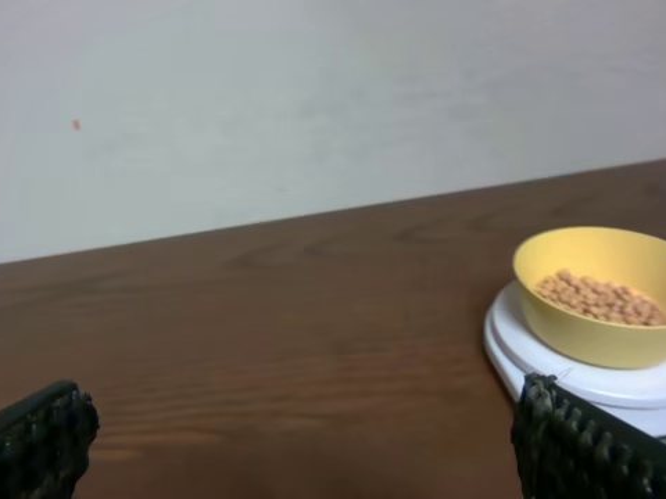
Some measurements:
What's the camera depth reading for the spot at pixel (351,257)?
A: 510 mm B: 289 mm
Answer: A
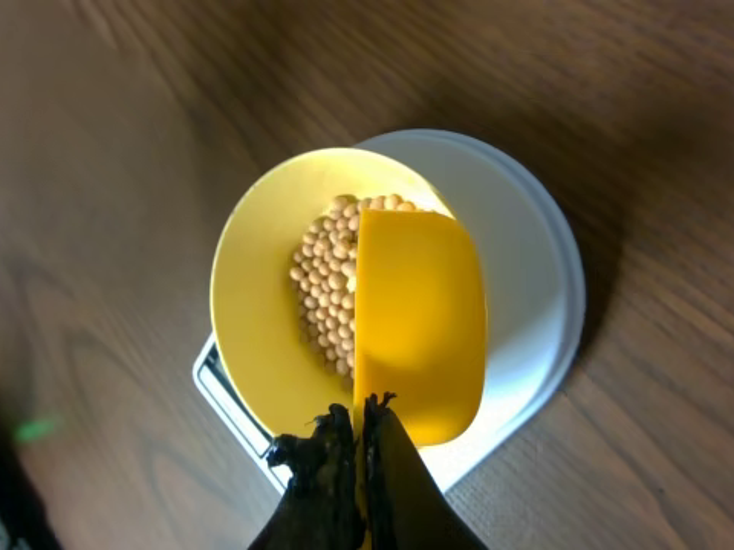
What's the camera depth reading for the spot at pixel (320,118)?
A: 275 mm B: 163 mm
Answer: A
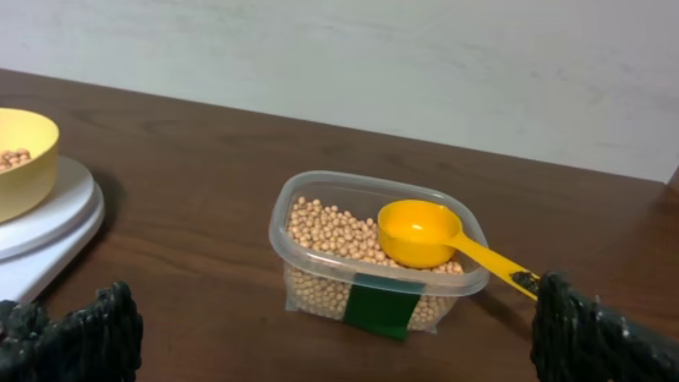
What's the camera depth reading for the spot at pixel (215,361)?
A: 507 mm B: 259 mm
Answer: B
